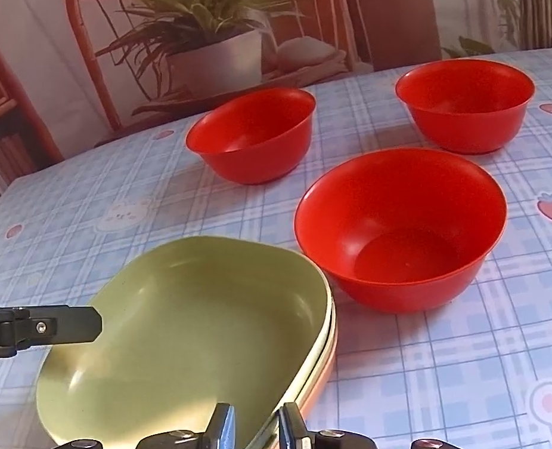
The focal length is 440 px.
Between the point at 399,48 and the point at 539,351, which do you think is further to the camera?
the point at 399,48

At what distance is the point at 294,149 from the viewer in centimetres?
36.8

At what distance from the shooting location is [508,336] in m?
0.213

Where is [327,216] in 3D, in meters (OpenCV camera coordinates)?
(0.032, -0.005, 0.278)

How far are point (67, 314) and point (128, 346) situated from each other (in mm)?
38

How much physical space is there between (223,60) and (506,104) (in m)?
0.431

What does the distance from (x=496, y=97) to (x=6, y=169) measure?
2.641 feet

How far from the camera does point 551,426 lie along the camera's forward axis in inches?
6.57

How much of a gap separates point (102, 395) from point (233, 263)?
0.311 feet

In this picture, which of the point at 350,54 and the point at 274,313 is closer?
the point at 274,313

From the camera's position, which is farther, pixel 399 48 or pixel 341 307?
pixel 399 48

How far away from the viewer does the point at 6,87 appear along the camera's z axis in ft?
2.128

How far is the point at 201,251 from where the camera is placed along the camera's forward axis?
0.234 m

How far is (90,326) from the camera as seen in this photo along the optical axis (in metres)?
0.201

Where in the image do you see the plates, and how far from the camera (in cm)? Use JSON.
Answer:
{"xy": [215, 338], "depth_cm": 20.9}

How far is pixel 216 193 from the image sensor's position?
15.97 inches

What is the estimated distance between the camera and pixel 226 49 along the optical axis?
63.8 cm

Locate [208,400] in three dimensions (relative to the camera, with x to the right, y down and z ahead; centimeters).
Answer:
(-3.0, 7.8, 18.6)

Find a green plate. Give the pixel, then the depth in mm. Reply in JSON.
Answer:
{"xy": [186, 333], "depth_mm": 217}
